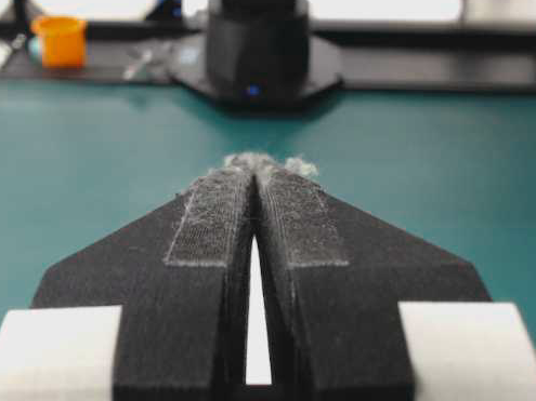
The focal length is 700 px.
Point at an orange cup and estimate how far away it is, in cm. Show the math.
Pixel: (63, 40)
Endpoints: (56, 68), (57, 15)
Span in the image = sqrt((57 - 56)^2 + (68 - 15)^2) = 53 px
True span: about 6.5 cm
Distance = focal length * true span / span in the image = 700 * 6.5 / 53 = 85.8 cm
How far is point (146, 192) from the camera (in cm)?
63.4
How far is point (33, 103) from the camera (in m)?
0.78
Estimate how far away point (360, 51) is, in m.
0.91
